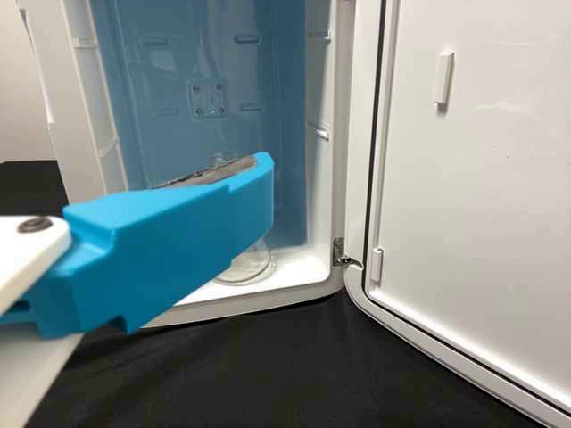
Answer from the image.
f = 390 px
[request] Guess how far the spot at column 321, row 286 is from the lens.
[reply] About 43.6 cm.
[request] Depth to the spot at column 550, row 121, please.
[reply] About 23.6 cm.
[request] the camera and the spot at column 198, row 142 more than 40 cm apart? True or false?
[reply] True.
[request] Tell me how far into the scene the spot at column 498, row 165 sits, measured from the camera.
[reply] About 26.6 cm.
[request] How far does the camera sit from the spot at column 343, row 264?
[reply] About 41.4 cm.
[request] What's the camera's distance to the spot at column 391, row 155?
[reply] About 33.5 cm.
